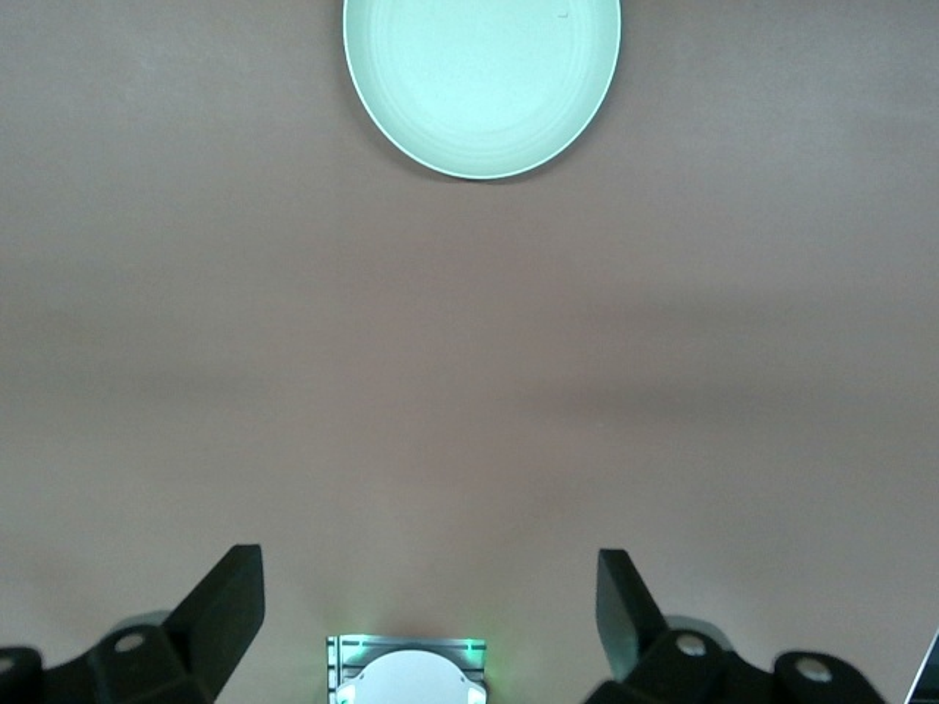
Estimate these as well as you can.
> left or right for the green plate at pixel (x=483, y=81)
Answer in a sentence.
The green plate at pixel (x=483, y=81) is positioned to the gripper's right.
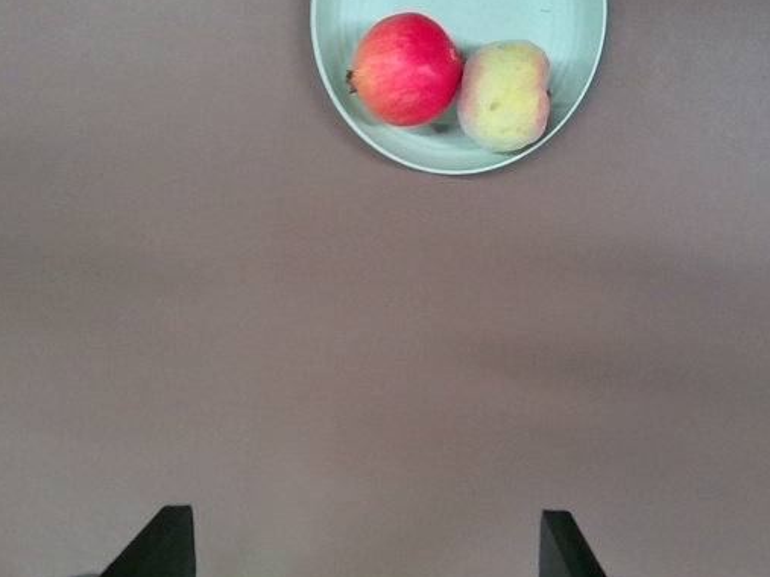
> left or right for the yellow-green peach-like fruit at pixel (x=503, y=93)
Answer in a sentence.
The yellow-green peach-like fruit at pixel (x=503, y=93) is positioned to the gripper's right.
